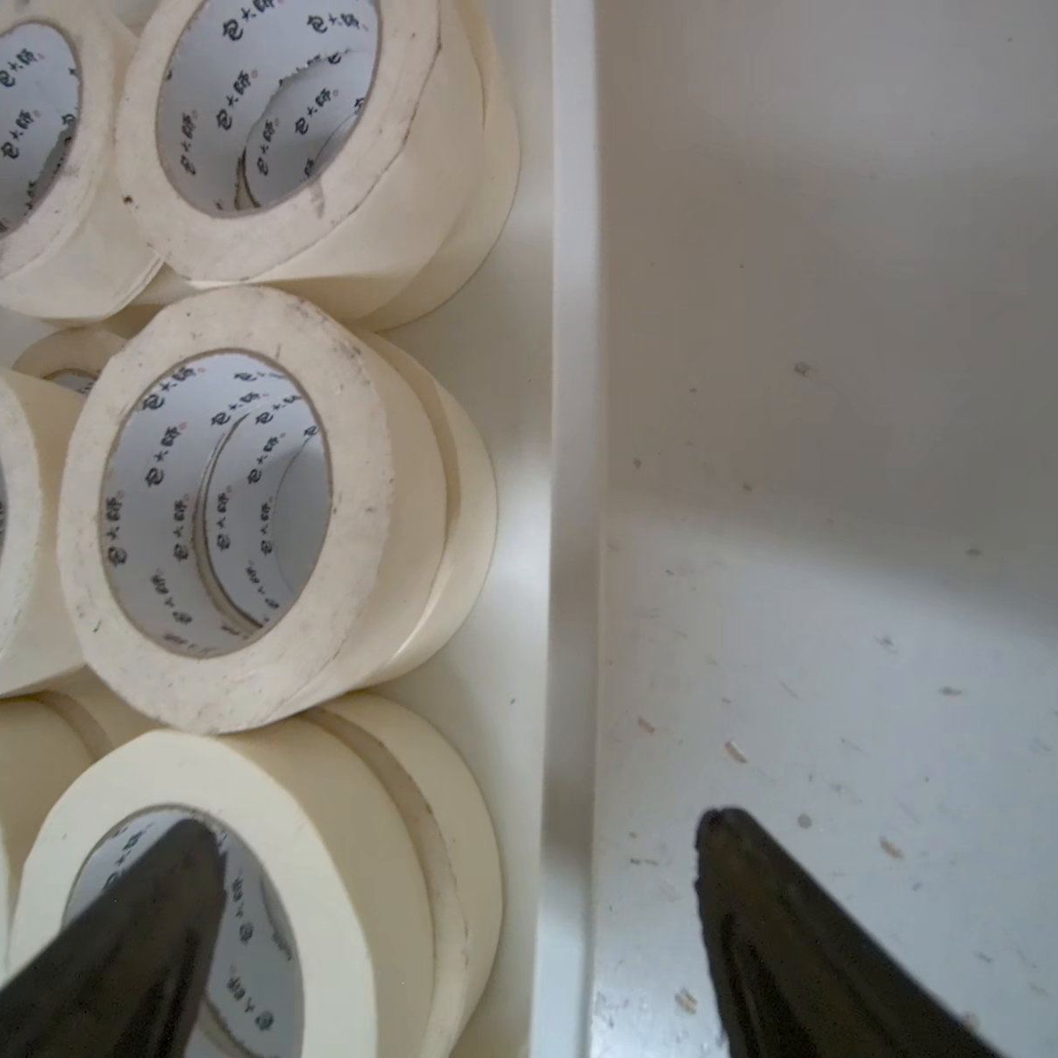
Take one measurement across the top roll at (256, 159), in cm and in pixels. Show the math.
Actual size ≈ 11.2 cm
Edge pixels: (117, 159), (480, 159)
Size in the image = 480 - 117 = 363 px
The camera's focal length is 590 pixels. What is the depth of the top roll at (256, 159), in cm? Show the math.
Distance from the camera = focal length × actual size / size in the image = 590 × 11.2 / 363 = 18.2 cm
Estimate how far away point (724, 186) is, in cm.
19.3
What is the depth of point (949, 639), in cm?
16.0
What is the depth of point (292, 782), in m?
0.15
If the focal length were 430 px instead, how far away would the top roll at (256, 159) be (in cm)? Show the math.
Distance from the camera = focal length × actual size / size in the image = 430 × 11.2 / 363 = 13.3 cm
